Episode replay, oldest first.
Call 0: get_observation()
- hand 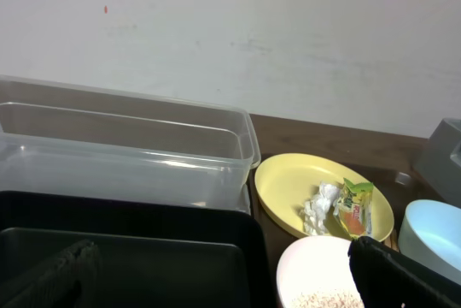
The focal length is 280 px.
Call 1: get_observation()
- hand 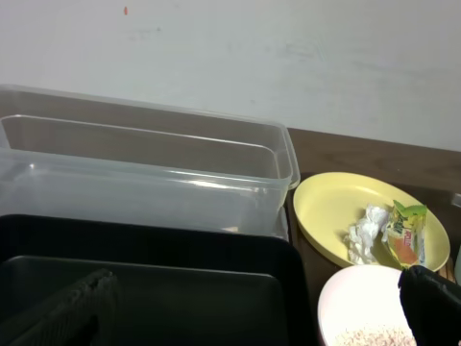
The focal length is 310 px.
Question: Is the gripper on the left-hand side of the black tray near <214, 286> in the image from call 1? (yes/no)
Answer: No

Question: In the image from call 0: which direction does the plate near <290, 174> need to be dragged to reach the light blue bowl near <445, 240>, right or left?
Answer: Right

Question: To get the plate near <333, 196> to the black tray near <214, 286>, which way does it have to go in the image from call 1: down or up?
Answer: Down

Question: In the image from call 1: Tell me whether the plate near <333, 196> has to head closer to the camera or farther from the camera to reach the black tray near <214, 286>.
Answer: Closer

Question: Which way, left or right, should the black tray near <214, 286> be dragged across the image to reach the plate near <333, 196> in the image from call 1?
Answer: Right

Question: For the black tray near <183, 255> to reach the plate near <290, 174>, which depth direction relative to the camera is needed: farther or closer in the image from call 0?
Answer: Farther

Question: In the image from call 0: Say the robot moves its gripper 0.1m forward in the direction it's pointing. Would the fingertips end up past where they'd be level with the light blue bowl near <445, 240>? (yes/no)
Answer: No

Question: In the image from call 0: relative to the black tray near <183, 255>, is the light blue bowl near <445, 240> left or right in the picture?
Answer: Right

